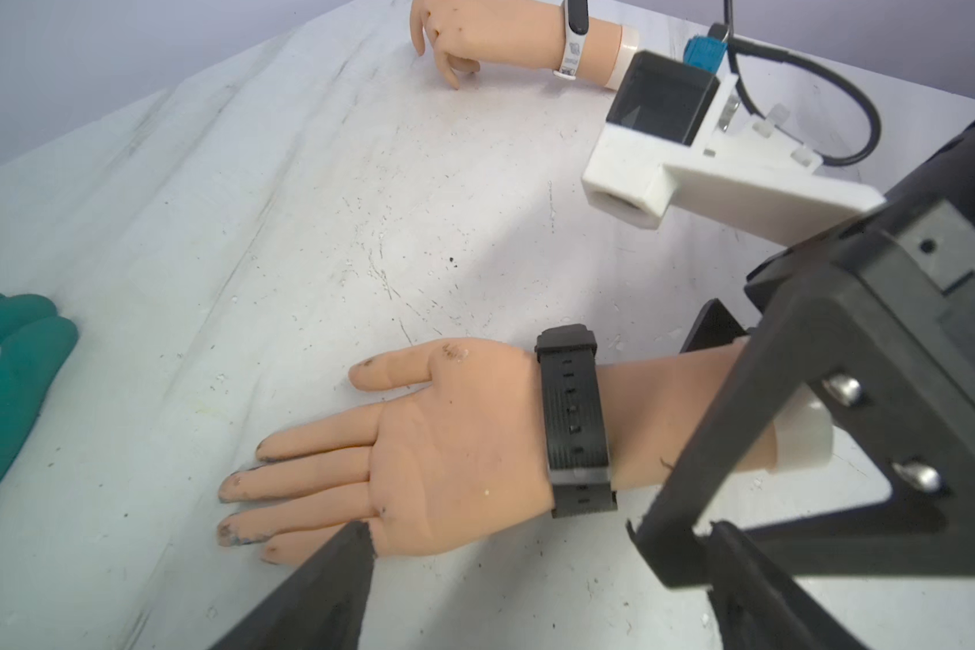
The watch @ (x=577, y=452) has a width of 2 centimeters.
From the lens, the watch @ (x=577, y=452) is about 14 centimeters away.
